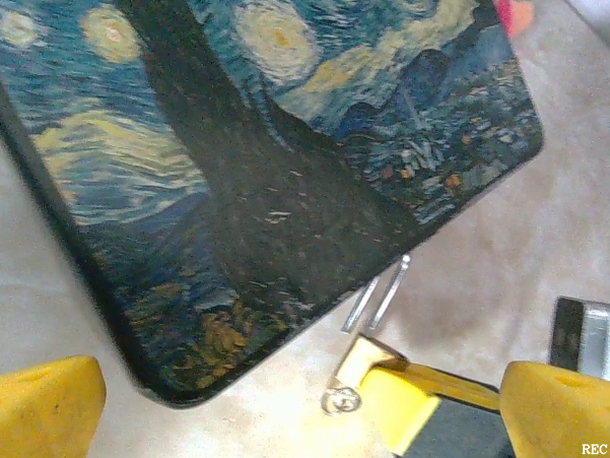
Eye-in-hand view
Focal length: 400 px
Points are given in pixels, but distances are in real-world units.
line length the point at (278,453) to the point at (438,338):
0.139 meters
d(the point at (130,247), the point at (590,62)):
0.616 meters
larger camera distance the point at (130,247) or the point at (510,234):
the point at (510,234)
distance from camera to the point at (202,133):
0.120 meters
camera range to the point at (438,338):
0.281 meters
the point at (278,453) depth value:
0.203 meters
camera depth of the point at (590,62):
0.512 meters
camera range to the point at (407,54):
0.173 meters
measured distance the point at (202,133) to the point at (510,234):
0.315 meters
